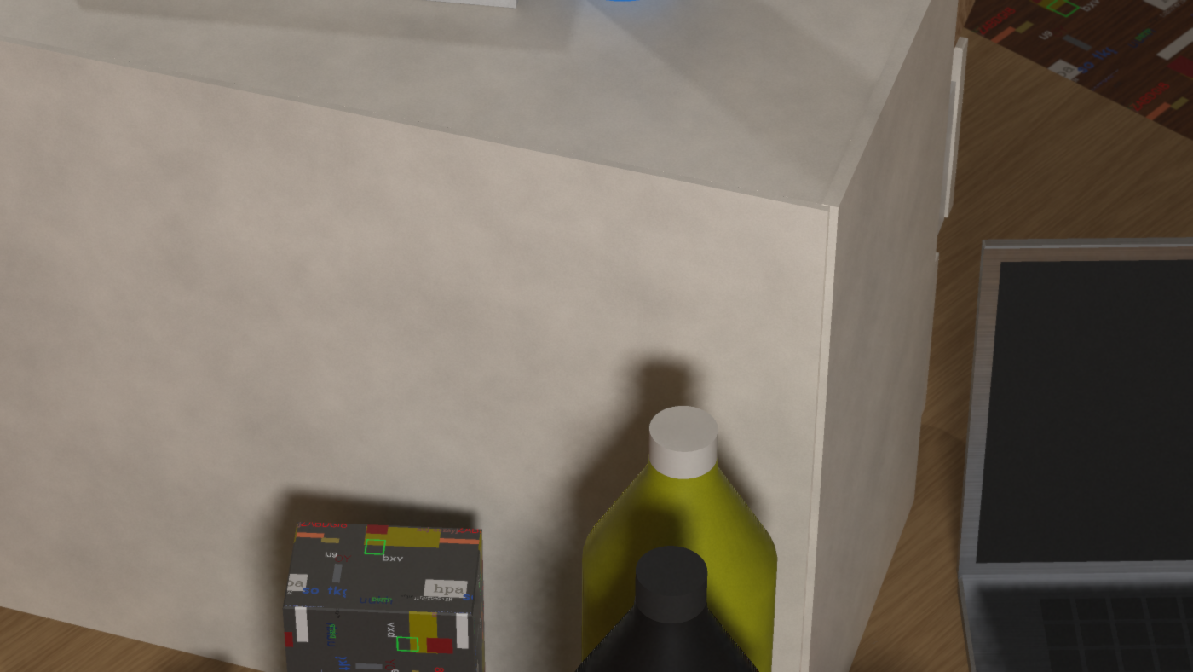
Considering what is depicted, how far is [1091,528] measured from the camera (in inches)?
73.65

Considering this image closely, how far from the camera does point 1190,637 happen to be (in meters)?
1.852

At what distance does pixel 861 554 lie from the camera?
5.930ft

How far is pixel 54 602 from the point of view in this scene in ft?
6.122

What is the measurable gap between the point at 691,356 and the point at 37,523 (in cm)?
41.1

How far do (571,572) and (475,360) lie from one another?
134 mm

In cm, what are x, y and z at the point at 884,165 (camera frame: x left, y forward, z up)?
(-13.3, 162.4, 7.9)

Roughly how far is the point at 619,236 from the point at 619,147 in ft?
0.137

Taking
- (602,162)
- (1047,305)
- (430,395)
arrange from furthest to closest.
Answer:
1. (1047,305)
2. (430,395)
3. (602,162)

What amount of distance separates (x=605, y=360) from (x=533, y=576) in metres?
0.155

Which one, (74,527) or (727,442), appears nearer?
(727,442)

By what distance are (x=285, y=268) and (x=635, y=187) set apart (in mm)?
195

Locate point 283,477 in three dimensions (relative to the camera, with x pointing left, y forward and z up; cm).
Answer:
(15.6, 174.8, -7.0)

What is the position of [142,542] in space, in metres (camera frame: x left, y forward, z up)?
(0.234, 1.813, -0.107)

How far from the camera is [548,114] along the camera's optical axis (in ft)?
5.195

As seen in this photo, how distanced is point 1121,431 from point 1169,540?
0.080 meters

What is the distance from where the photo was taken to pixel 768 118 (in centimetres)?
158.2

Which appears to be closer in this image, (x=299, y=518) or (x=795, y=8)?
(x=795, y=8)

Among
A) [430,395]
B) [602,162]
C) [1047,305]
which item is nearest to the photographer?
[602,162]

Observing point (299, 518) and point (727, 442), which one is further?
point (299, 518)

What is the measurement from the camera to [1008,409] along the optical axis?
182.5cm

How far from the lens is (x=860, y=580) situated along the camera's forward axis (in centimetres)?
182.0

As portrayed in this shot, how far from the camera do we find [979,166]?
7.153 feet
